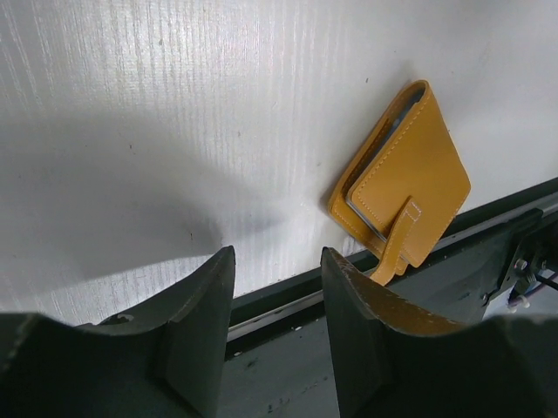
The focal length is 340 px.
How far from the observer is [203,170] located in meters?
0.133

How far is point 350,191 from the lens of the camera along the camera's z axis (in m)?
0.166

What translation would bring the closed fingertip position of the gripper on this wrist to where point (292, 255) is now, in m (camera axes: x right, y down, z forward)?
(0.010, 0.004, 0.031)

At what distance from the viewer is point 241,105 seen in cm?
13.0

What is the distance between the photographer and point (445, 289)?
301 millimetres

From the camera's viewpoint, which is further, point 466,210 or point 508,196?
point 508,196

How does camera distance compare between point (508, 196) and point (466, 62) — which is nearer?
point (466, 62)

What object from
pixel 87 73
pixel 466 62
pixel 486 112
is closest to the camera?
pixel 87 73

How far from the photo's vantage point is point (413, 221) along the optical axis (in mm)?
202

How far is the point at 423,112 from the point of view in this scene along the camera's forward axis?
0.168 m

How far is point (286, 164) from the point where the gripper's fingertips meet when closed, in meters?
0.041

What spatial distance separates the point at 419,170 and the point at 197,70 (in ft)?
0.427

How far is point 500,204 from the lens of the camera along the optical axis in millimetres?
303

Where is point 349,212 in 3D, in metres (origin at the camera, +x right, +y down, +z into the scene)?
(0.038, -0.002, 0.179)

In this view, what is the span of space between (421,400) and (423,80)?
0.160m

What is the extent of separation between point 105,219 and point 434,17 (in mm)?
174

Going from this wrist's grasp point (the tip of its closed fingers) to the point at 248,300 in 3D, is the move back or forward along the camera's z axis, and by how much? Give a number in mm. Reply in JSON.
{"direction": "forward", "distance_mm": 31}

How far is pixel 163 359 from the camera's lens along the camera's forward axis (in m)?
0.062

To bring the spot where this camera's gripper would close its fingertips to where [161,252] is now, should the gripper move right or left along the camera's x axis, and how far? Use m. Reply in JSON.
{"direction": "left", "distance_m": 0.045}

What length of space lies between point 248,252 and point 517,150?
24.7cm

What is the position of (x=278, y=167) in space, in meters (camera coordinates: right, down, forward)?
(0.001, -0.021, 0.151)

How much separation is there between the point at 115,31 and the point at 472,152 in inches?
9.02

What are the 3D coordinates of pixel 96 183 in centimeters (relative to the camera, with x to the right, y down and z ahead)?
(-6.0, -1.1, 11.4)

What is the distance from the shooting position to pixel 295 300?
0.662 feet

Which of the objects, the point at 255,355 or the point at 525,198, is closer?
the point at 255,355

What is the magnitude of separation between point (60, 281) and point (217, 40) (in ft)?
0.331

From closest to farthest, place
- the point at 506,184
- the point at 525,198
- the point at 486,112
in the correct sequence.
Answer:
1. the point at 486,112
2. the point at 506,184
3. the point at 525,198
